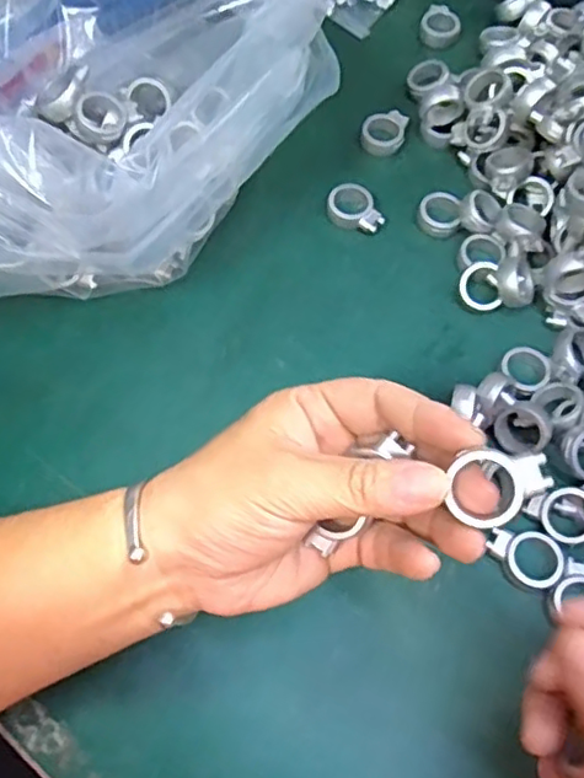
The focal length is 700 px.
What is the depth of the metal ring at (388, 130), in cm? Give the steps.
Opposite edges: (360, 133), (405, 133)
Real span ≈ 2.7 cm
Span in pixels = 405 - 360 = 45 px
Distance = focal length * real span / span in pixels = 700 * 2.7 / 45 = 42.0 cm
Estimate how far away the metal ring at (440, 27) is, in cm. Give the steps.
Opposite edges: (440, 4), (440, 49)
Real span ≈ 3.0 cm
Span in pixels = 49 - 4 = 45 px
Distance = focal length * real span / span in pixels = 700 * 3.0 / 45 = 46.7 cm
